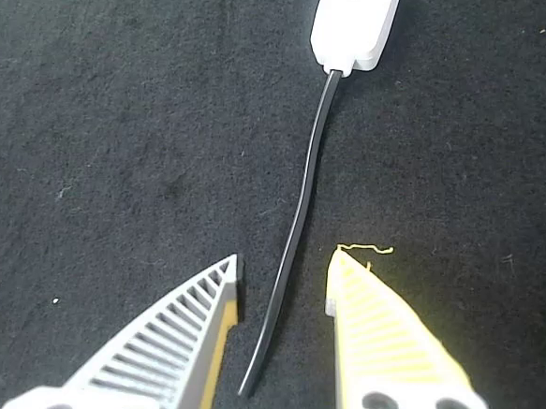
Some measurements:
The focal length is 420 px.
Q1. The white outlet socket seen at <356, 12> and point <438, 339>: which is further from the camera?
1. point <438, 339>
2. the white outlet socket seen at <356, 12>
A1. 2.

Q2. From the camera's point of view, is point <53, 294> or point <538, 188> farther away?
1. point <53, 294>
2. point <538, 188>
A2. 1.

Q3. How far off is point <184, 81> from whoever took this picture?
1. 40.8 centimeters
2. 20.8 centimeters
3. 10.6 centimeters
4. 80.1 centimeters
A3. 2.

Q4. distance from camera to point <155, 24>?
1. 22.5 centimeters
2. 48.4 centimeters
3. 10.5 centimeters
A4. 1.

